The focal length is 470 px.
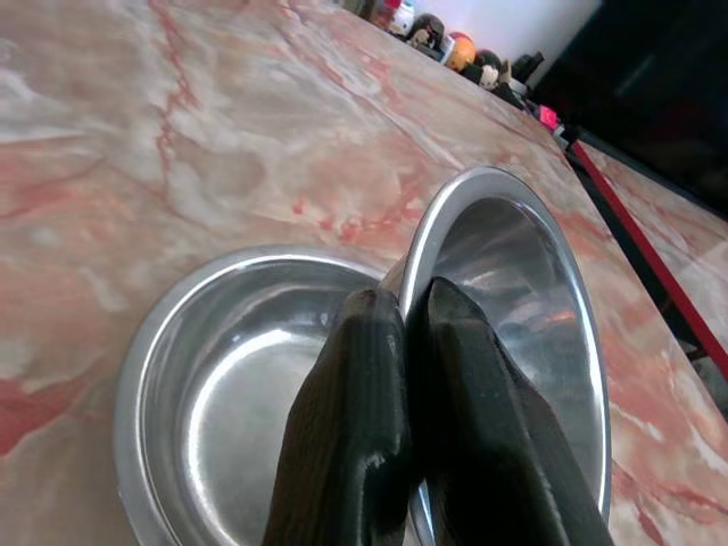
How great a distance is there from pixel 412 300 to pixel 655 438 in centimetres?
35.1

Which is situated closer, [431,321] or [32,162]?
[431,321]

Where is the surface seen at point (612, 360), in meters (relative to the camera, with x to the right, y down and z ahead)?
(0.212, 0.072, 0.394)

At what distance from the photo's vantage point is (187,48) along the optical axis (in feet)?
1.303

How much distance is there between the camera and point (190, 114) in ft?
1.092

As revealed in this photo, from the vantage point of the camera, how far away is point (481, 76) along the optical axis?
4.429ft

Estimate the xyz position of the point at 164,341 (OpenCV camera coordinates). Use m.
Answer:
(-0.077, 0.025, 0.173)

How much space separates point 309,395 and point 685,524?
0.345 metres

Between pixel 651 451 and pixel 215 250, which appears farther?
pixel 651 451

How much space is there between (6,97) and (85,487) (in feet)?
0.757

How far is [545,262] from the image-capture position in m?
0.170

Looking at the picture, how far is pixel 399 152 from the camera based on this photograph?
462 millimetres

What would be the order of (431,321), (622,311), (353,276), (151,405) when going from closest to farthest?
(431,321) → (151,405) → (353,276) → (622,311)

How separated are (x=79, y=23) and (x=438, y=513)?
16.75 inches

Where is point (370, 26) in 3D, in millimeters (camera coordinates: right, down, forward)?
(6, -402, 731)

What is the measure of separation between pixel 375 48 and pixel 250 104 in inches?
14.05

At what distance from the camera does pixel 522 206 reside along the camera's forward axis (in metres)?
0.150

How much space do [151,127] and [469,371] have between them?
30.6cm

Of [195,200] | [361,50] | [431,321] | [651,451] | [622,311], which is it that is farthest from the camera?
[361,50]

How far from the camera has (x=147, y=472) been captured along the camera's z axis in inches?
5.72

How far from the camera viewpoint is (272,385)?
0.200m

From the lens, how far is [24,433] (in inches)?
6.23
